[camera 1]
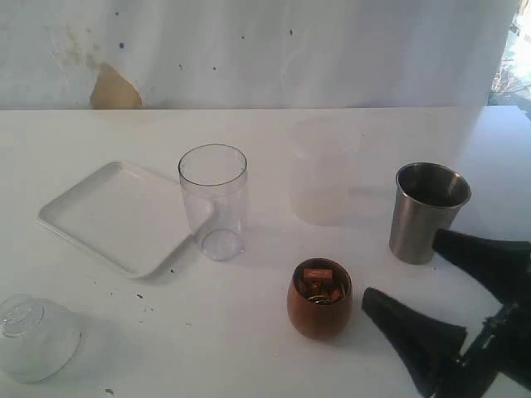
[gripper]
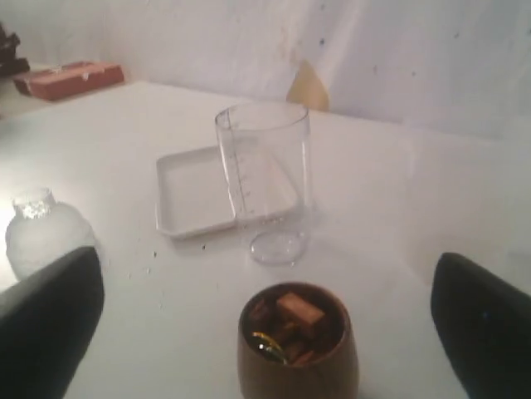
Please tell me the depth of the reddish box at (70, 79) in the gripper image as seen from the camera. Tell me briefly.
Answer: 117.1 centimetres from the camera.
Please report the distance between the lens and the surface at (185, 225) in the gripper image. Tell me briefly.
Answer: The surface at (185, 225) in the gripper image sits about 52.0 centimetres away.
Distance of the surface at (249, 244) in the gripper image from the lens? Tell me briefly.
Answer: The camera is 42.8 centimetres from the surface at (249, 244) in the gripper image.
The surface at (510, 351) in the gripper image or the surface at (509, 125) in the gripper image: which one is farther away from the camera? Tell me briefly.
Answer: The surface at (509, 125) in the gripper image is further.
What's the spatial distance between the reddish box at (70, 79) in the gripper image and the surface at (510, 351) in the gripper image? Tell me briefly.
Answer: roughly 128.1 centimetres
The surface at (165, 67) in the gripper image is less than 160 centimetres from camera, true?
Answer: Yes
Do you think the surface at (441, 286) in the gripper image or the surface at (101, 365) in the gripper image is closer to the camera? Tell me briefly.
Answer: The surface at (441, 286) in the gripper image is closest.
